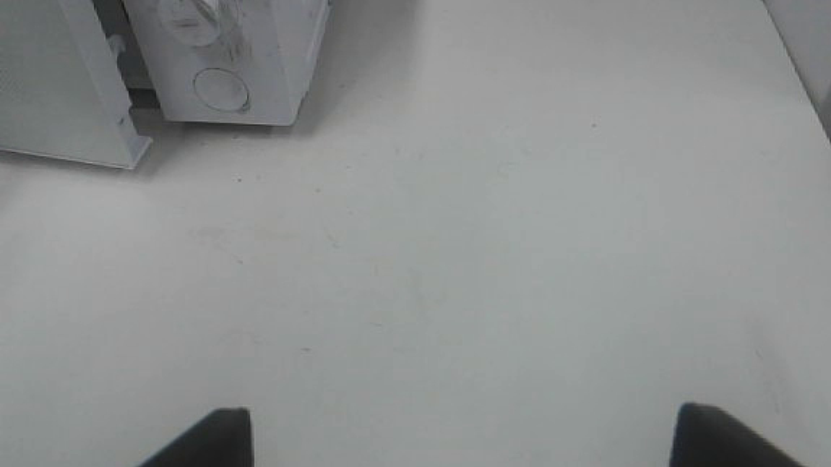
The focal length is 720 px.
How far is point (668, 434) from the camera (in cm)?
39.1
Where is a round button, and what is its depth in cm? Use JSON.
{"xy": [220, 88], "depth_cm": 49.5}
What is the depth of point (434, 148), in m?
0.534
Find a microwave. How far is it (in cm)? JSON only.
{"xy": [213, 31], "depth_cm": 44.3}
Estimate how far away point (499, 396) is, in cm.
40.2
